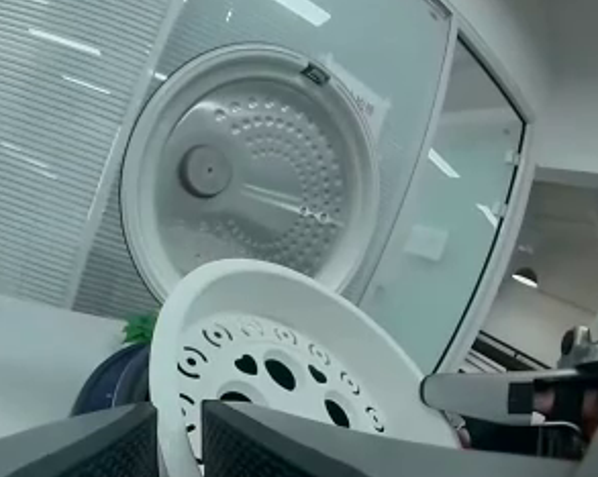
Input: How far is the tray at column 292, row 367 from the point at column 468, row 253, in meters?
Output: 2.060 m
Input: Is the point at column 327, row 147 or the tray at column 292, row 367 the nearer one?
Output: the tray at column 292, row 367
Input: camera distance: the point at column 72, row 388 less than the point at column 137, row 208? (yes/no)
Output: no
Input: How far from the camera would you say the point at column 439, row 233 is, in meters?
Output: 2.055 m
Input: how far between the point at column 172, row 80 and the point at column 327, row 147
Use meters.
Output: 0.169 m
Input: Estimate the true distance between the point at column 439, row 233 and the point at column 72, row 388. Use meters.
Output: 2.121 m
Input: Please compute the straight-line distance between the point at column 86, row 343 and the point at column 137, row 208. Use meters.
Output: 0.424 m
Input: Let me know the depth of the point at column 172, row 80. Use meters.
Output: 0.202 m
